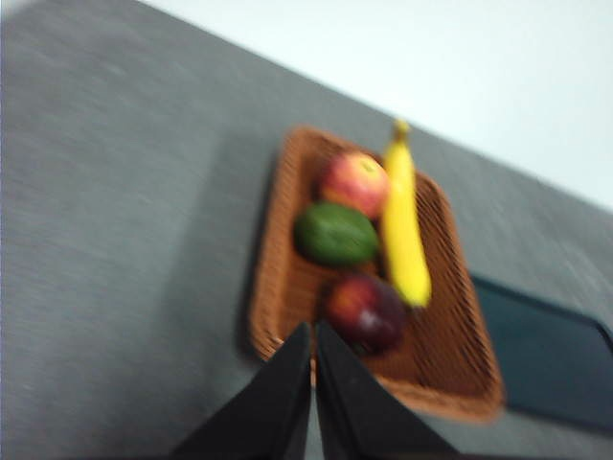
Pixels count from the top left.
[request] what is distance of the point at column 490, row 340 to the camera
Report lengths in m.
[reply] 0.447 m.
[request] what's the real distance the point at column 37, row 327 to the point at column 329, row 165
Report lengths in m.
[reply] 0.278 m.
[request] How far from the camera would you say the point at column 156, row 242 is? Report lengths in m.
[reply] 0.353 m.
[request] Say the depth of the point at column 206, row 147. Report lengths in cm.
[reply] 46.4 cm.
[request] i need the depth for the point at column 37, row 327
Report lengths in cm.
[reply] 27.2 cm.
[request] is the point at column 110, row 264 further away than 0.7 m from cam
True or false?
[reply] False.
